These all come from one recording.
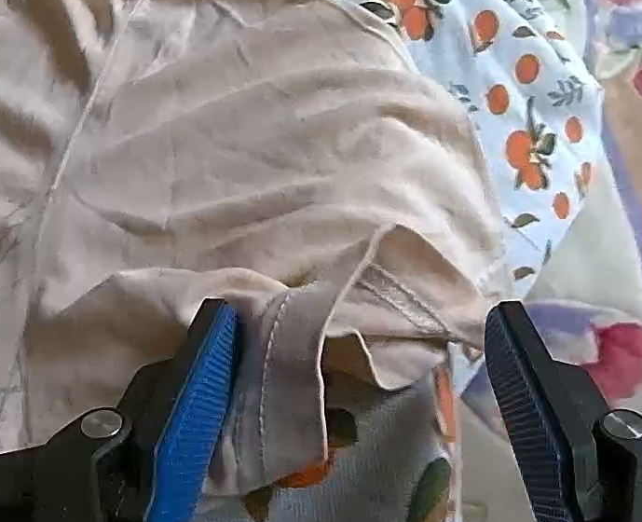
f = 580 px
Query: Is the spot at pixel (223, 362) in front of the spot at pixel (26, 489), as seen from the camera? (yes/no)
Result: no
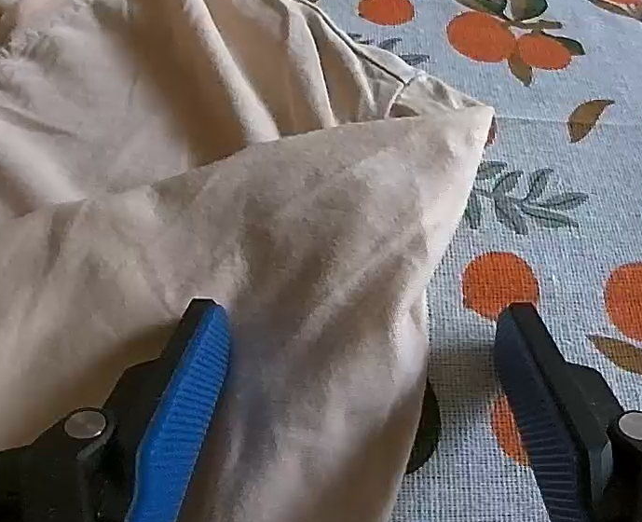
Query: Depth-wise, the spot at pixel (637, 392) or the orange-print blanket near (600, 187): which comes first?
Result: the spot at pixel (637, 392)
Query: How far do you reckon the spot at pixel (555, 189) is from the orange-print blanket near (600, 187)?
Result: ~1.2 cm
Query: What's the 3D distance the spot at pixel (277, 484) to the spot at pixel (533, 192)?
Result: ~8.7 cm
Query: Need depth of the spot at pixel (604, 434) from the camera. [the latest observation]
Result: ~7.3 cm
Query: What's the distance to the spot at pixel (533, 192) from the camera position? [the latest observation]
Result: ~13.1 cm
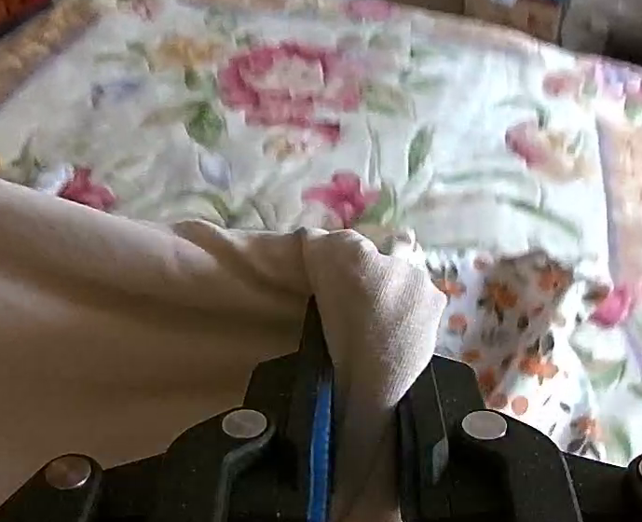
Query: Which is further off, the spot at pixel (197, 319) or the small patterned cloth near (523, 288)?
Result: the small patterned cloth near (523, 288)
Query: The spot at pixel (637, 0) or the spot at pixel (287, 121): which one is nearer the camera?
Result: the spot at pixel (287, 121)
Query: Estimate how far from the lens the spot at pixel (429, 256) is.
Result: ~68.2 cm
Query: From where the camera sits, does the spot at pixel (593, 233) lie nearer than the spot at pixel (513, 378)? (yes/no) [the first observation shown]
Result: no
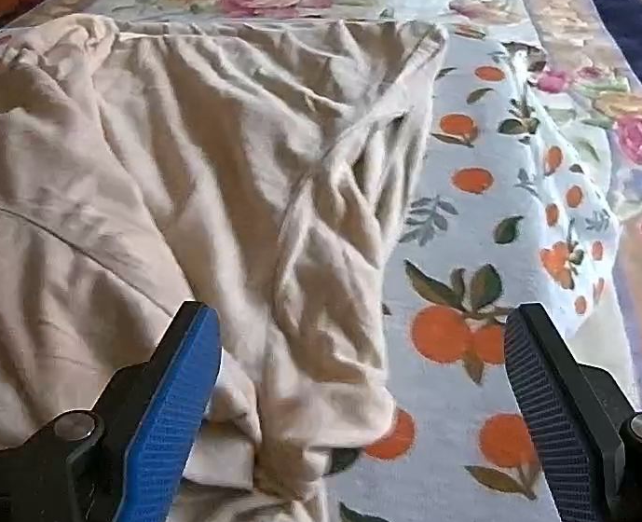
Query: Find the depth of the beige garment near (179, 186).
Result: ~27.4 cm
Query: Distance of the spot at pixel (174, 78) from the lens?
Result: ~35.5 cm
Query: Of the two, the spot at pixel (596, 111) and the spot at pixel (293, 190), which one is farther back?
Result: the spot at pixel (596, 111)
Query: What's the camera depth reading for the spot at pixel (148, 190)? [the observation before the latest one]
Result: ~74.4 cm
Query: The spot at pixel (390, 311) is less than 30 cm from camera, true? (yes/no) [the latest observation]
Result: yes
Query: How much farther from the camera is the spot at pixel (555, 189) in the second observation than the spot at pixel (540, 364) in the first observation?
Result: 3.9 cm
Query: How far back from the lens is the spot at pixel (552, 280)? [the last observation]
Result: ~24.4 cm
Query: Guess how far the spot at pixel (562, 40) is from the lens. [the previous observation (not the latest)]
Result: ~143.5 cm
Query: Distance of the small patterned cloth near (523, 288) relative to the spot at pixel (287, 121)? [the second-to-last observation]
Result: ~43.2 cm
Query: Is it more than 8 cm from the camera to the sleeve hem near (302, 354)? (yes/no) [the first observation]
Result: yes
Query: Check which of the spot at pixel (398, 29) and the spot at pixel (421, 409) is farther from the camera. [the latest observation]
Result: the spot at pixel (398, 29)
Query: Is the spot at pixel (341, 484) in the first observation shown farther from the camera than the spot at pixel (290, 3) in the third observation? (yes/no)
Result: no
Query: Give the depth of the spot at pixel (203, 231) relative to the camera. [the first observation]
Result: ~15.8 cm
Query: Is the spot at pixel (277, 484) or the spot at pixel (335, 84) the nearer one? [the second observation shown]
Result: the spot at pixel (277, 484)
